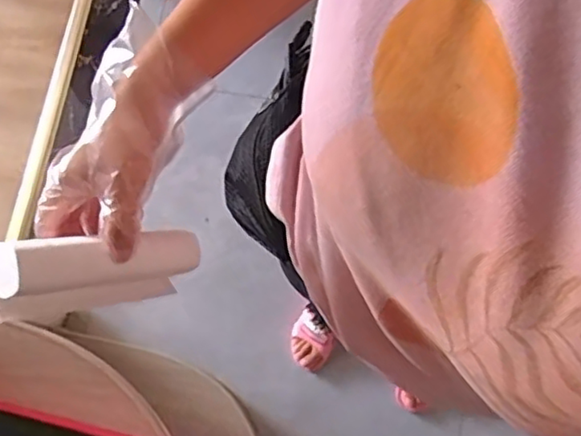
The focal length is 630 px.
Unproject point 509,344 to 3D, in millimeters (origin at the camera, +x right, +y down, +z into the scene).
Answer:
(84, 48, 245)

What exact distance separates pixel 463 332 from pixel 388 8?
5.21 inches

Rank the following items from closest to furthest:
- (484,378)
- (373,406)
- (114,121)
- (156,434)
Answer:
(484,378)
(114,121)
(156,434)
(373,406)

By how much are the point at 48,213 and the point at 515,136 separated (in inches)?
12.92

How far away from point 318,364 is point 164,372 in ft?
1.05

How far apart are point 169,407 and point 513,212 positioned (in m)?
1.11

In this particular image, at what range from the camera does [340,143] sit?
0.27 m

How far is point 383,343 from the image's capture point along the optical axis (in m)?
0.41

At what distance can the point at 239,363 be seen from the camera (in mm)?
1318

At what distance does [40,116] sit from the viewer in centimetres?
150.2

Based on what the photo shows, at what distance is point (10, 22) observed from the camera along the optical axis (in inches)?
62.69

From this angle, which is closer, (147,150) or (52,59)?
(147,150)

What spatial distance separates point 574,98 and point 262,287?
121.5 centimetres

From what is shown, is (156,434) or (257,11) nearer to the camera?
(257,11)

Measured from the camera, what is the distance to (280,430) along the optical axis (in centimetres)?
129.5

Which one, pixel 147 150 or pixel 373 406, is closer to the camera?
pixel 147 150

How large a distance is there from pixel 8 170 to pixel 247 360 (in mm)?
731

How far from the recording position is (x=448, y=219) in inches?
9.91

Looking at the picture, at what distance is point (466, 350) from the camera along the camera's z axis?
0.26 meters

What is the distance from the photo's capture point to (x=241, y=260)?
4.590ft

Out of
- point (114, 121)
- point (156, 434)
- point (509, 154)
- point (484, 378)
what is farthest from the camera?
point (156, 434)

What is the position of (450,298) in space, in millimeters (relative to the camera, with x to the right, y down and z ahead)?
(65, 33, 260)

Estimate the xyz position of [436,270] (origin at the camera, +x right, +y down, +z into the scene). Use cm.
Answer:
(6.0, 2.1, 26.1)
